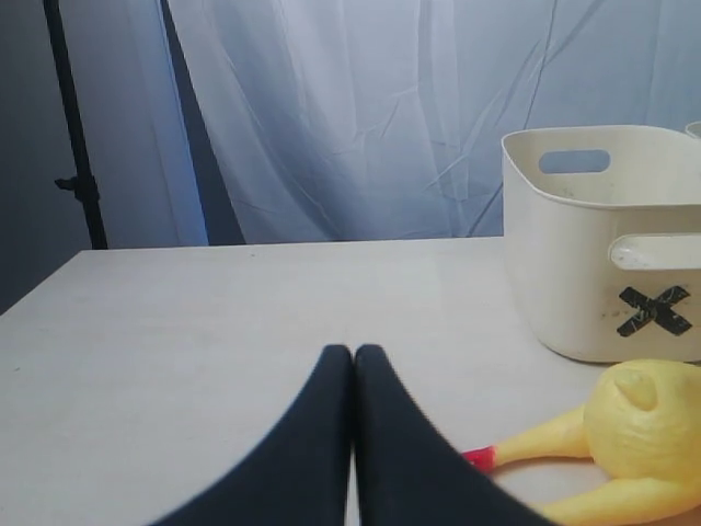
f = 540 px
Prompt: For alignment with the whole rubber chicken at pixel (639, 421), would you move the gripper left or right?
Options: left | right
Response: right

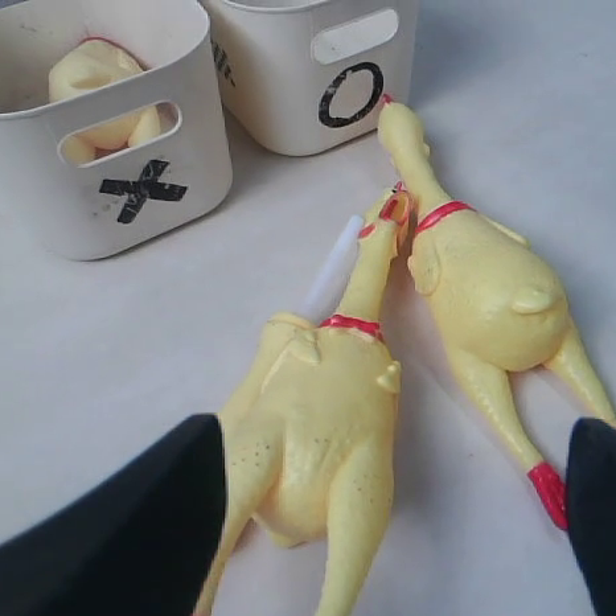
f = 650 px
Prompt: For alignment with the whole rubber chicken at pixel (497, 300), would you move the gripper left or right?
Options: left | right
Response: right

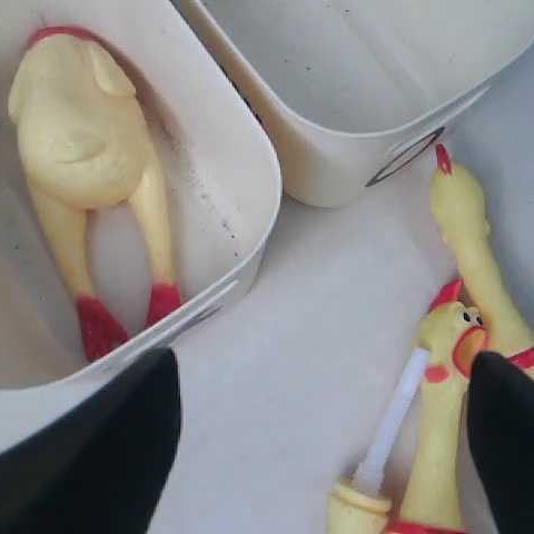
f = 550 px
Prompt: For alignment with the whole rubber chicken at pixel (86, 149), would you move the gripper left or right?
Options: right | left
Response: left

